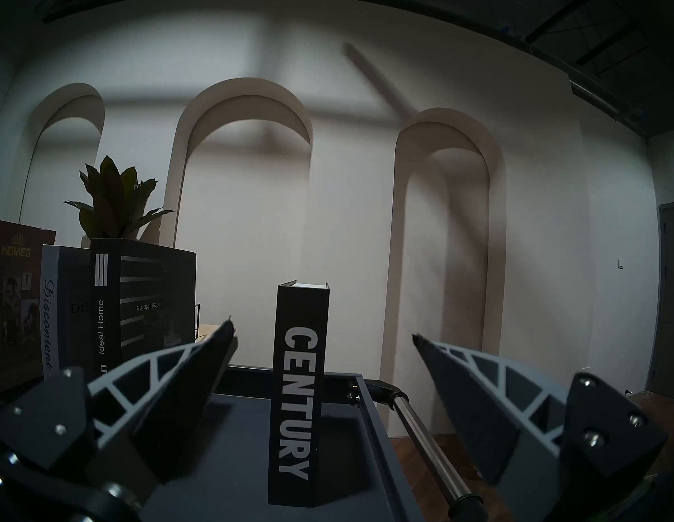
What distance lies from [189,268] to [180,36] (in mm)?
2007

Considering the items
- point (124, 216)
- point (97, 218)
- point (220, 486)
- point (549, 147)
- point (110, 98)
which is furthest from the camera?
point (549, 147)

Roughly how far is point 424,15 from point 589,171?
6.521ft

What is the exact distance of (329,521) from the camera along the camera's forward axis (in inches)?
8.44

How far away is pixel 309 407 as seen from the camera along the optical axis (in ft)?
0.773

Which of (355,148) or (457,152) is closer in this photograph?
(355,148)

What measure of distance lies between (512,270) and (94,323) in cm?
200.5

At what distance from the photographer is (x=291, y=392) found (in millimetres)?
235

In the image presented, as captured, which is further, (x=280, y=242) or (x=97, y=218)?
(x=280, y=242)

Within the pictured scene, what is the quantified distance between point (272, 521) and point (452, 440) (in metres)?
1.948

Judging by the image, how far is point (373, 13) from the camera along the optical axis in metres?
1.668

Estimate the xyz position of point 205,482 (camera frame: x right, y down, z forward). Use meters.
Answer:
(-0.138, 0.236, 0.245)

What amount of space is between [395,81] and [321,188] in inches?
34.41

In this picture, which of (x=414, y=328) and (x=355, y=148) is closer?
(x=355, y=148)

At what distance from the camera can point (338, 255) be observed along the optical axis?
153.6cm

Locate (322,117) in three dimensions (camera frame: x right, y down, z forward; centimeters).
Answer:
(-8.3, -84.7, 156.9)

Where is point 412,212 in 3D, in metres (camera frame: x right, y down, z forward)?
(0.506, -0.320, 1.822)

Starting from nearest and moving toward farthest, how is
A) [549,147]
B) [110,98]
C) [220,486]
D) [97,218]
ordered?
[220,486] → [97,218] → [110,98] → [549,147]

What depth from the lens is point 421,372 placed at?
1767mm

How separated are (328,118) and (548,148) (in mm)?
1633

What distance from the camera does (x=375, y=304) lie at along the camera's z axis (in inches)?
61.01

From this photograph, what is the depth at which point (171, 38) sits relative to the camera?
145.5cm

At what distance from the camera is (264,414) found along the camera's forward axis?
1.337 ft
